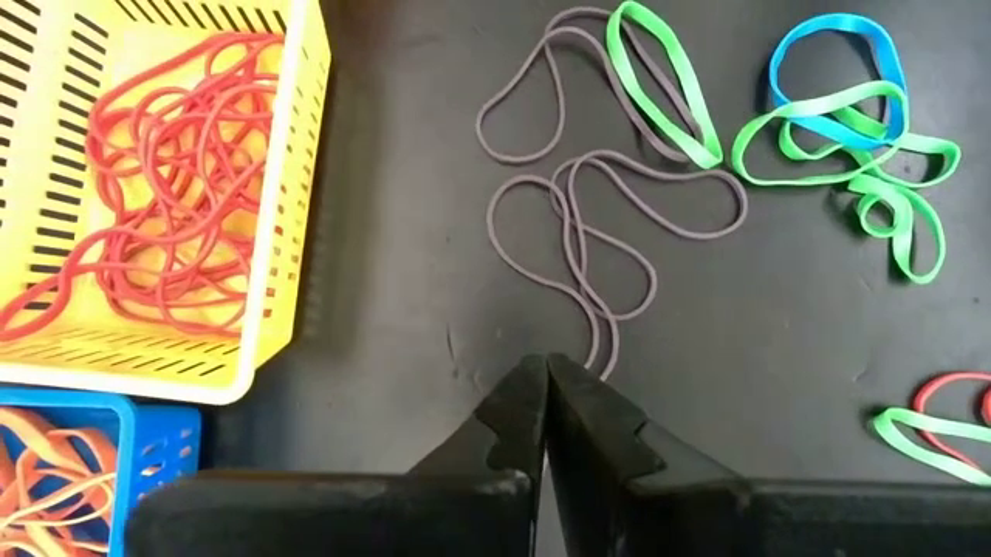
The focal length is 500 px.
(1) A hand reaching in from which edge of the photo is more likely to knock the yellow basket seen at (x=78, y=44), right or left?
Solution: Left.
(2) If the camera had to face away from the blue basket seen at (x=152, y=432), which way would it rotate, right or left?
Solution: Right.
